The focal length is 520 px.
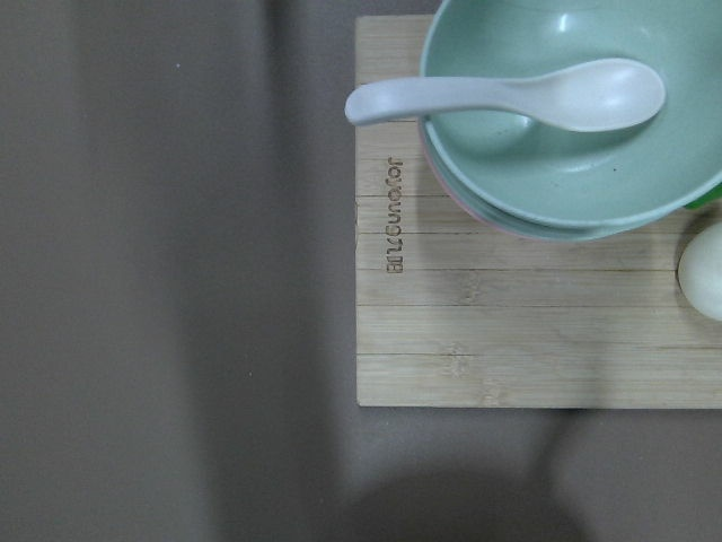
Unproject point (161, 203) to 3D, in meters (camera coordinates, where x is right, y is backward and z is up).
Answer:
(-0.131, -0.342, 0.043)

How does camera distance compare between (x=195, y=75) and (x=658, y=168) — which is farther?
(x=195, y=75)

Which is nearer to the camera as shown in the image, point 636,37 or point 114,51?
point 636,37

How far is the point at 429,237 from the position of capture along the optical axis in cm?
32.5

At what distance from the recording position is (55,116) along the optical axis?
34.2 centimetres

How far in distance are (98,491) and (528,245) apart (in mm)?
331

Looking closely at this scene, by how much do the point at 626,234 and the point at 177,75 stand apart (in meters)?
0.300

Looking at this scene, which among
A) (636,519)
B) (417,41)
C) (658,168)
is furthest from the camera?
(636,519)

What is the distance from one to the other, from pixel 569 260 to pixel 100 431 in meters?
0.328

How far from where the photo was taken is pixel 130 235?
13.54 inches

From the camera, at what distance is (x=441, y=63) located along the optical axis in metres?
0.241

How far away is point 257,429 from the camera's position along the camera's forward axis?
0.347 m

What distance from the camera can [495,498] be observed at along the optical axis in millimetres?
342

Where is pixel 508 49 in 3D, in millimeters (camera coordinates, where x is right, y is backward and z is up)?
(72, -259, 109)

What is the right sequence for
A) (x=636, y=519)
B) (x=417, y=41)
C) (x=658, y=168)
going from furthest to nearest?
(x=636, y=519), (x=417, y=41), (x=658, y=168)

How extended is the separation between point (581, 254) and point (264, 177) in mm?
205

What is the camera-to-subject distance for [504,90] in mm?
231

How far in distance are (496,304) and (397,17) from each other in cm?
18.6

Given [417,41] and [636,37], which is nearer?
[636,37]

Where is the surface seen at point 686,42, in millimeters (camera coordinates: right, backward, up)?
(149, -238, 104)

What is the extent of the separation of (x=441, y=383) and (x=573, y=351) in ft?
0.278

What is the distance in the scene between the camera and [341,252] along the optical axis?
33.7 cm

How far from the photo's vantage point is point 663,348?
0.324m
